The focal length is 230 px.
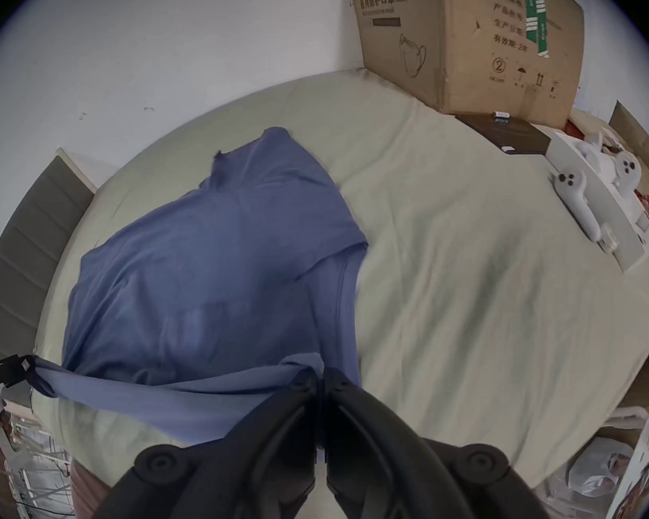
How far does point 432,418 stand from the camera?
0.134 metres

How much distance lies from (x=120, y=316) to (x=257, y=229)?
24.8 cm

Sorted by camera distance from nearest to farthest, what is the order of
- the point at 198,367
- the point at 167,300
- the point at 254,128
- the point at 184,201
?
the point at 198,367 → the point at 167,300 → the point at 184,201 → the point at 254,128

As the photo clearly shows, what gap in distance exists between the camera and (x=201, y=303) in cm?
22.7

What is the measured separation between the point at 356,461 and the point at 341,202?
9.89 inches

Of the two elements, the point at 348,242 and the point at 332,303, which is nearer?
the point at 332,303

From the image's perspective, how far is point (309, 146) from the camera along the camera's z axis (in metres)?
0.363

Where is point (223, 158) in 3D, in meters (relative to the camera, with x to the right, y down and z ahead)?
(-0.194, -0.201, 0.389)

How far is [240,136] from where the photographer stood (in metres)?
0.461

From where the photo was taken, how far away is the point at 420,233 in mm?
229

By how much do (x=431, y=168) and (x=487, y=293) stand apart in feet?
0.628

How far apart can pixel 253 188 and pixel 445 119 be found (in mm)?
399

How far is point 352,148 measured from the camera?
1.101 feet

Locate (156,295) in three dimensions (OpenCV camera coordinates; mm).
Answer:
(-228, 45, 250)

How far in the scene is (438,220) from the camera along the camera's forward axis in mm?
234

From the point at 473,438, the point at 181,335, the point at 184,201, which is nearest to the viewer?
the point at 473,438

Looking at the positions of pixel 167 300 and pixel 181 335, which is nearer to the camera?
pixel 181 335

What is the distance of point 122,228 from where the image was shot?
0.361 meters

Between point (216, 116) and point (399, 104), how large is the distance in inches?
24.16

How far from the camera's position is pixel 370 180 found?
11.27 inches

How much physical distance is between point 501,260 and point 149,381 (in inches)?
16.00

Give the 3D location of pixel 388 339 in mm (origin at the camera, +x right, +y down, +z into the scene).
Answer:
(54, 66, 178)

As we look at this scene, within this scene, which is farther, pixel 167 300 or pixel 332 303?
pixel 167 300
